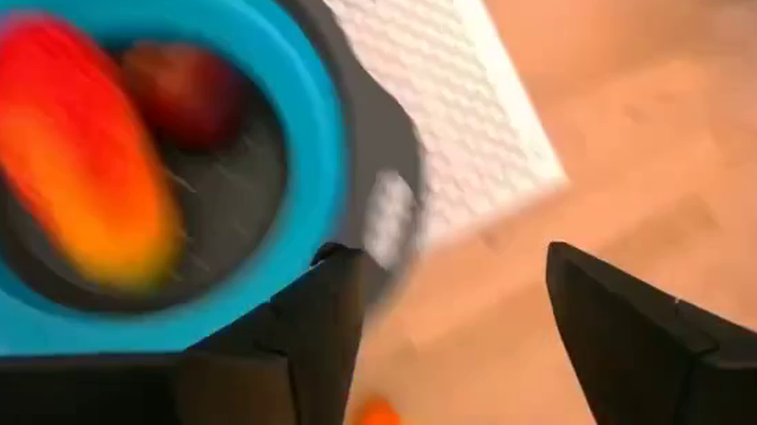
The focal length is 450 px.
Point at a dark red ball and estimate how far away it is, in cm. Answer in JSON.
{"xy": [187, 92], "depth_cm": 20.7}
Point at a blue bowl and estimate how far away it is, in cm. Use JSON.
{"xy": [312, 107], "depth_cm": 20.0}
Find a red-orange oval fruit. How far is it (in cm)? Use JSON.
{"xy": [78, 147], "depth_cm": 17.6}
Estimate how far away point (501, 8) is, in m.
0.455
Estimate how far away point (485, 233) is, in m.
0.411
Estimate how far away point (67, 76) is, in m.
0.178
